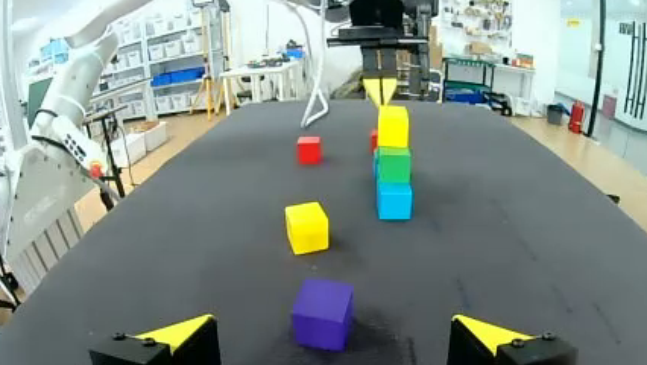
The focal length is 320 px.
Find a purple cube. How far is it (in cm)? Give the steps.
Position in the image: (322, 315)
Edges: (294, 310), (351, 319)
Apparent size = √((351 − 294)² + (319 − 310)²) = 58 px
Real size ≈ 3.2 cm
Distance = focal length × real size / apparent size = 320 × 3.2 / 58 = 17.7 cm
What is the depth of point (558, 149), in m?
2.926
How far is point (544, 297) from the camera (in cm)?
20.7
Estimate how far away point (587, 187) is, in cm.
37.8
